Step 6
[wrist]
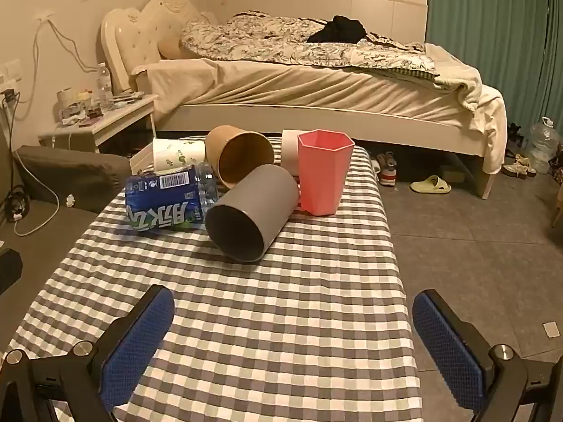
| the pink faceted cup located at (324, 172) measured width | 2.3 in. |
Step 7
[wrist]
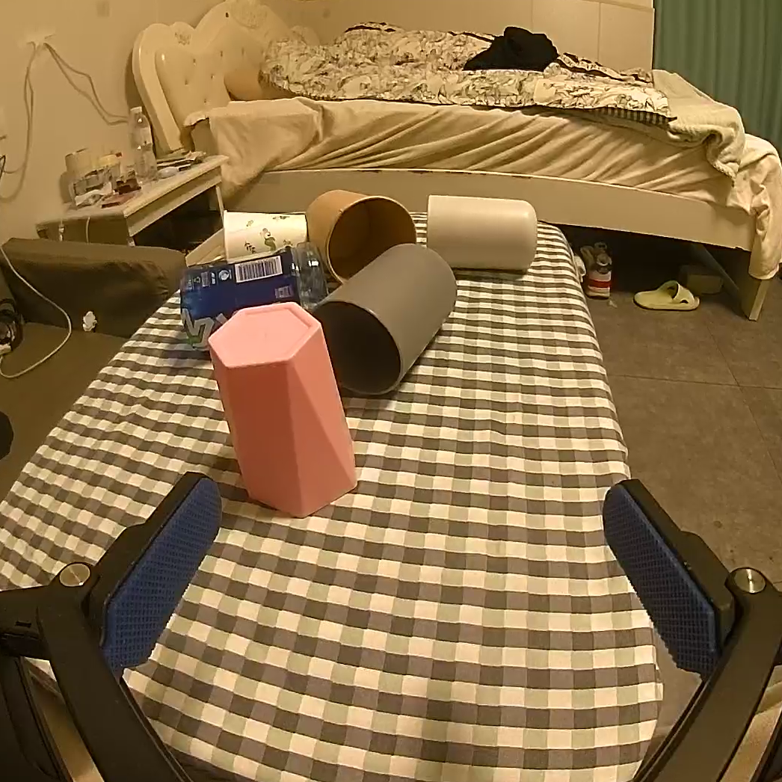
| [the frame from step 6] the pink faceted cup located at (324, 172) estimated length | 4.3 in. |
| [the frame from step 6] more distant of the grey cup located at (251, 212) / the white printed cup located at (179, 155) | The white printed cup. |
